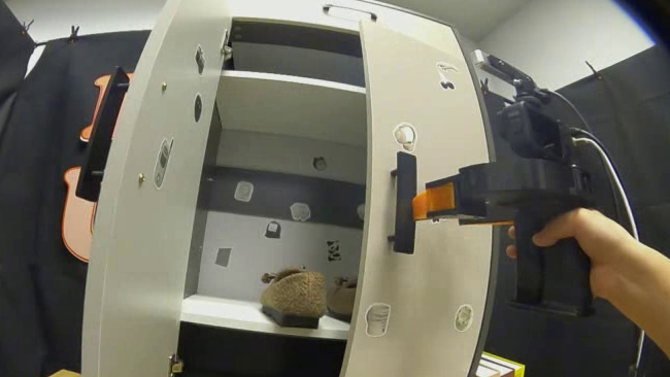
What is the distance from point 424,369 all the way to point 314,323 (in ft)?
0.690

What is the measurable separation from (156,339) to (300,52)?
0.715 metres

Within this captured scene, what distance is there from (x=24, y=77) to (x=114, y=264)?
115.5 cm

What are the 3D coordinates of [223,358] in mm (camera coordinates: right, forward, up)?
(-240, 628, -443)

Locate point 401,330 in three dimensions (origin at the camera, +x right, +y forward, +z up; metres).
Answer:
(0.112, 0.449, -0.229)

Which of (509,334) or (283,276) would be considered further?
(509,334)

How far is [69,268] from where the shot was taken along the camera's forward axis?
2.310 feet

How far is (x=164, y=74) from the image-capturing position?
0.271 meters

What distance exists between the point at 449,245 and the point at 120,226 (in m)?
0.469

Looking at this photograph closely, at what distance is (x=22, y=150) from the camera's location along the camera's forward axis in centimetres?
67.7

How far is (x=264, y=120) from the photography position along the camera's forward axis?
0.735 metres

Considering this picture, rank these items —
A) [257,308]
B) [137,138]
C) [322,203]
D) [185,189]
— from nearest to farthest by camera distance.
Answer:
[137,138] < [185,189] < [257,308] < [322,203]

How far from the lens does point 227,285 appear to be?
0.704m

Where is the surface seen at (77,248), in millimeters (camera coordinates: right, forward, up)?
(-724, 715, -168)

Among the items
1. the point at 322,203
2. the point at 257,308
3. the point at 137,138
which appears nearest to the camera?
the point at 137,138

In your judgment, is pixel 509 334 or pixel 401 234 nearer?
pixel 401 234

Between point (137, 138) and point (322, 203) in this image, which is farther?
point (322, 203)

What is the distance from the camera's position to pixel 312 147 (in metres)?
0.815

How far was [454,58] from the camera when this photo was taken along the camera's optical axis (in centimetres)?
66.1

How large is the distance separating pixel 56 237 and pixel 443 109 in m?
1.077

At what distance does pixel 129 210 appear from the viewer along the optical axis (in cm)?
22.1

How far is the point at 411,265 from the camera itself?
0.479m

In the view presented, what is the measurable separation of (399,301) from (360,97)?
42.2 cm
